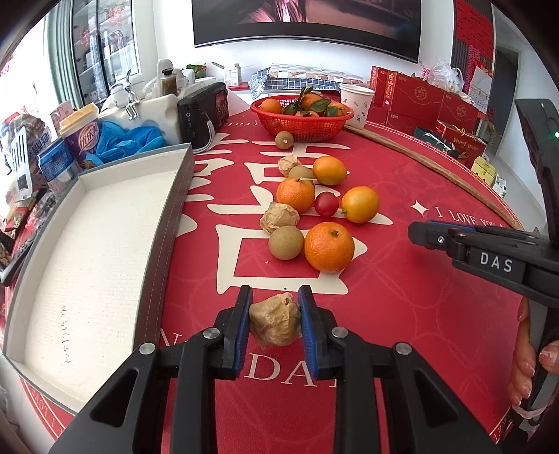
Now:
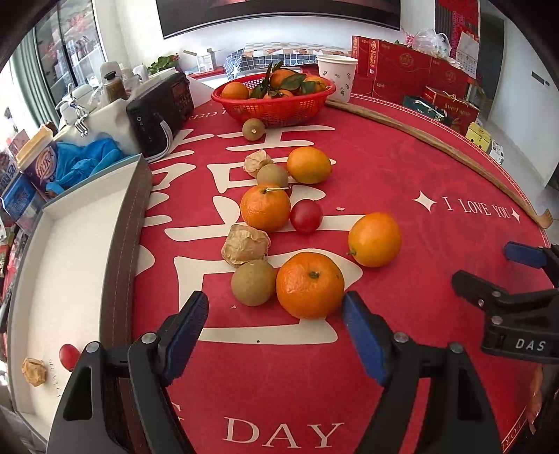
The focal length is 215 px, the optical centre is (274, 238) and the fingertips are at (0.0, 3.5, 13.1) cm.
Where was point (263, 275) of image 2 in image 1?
[295, 235]
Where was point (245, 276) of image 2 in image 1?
[282, 233]
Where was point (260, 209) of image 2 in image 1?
[295, 192]
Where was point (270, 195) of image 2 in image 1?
[302, 183]
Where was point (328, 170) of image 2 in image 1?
[344, 176]
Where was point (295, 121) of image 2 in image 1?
[318, 138]
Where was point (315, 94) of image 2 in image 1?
[337, 117]
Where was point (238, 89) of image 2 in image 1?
[274, 105]
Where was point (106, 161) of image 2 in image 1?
[151, 145]
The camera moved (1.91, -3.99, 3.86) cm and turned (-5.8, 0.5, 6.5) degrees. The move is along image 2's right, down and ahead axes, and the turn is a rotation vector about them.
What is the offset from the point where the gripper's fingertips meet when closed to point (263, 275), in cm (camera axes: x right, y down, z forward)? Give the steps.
Match in image 1: (295, 235)
Lens distortion: small
Corrected for the turn = (295, 235) rotated by (5.8, -0.5, -6.5) degrees = (292, 211)
Shift in y = 211 - 275 = -64 px
Pixels from centre = 211 - 238 = -27 px
Depth = (focal length * move down - pixels from centre * move ahead) / shift = (215 * (-3.99) - (-27) * 3.86) / (-64) = (-857.85 - (-104.22)) / (-64) = -753.63 / (-64) = 11.8 cm
Right of the camera = (x - centre x) * depth / focal length = (263 - 274) * 11.8 / 215 = -0.6 cm
Down from the camera = (y - centre y) * depth / focal length = (275 - 238) * 11.8 / 215 = 2.0 cm
From the fingertips = (right, down, depth) - fingertips = (-0.6, 2.0, 11.8) - (0.0, 3.5, 13.1) = (-0.6, -1.5, -1.3) cm
Between the fingers? maybe
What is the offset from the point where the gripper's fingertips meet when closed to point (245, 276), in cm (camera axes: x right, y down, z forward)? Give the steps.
Match in image 1: (282, 233)
Lens distortion: small
Corrected for the turn = (282, 233) rotated by (5.8, -0.5, -6.5) degrees = (278, 210)
Shift in y = 210 - 276 = -66 px
Pixels from centre = 210 - 238 = -28 px
Depth = (focal length * move down - pixels from centre * move ahead) / shift = (215 * (-3.99) - (-28) * 3.86) / (-66) = (-857.85 - (-108.08)) / (-66) = -749.77 / (-66) = 11.4 cm
Right of the camera = (x - centre x) * depth / focal length = (245 - 274) * 11.4 / 215 = -1.5 cm
Down from the camera = (y - centre y) * depth / focal length = (276 - 238) * 11.4 / 215 = 2.0 cm
From the fingertips = (right, down, depth) - fingertips = (-1.5, 2.0, 11.4) - (0.0, 3.5, 13.1) = (-1.5, -1.5, -1.7) cm
Between the fingers? no
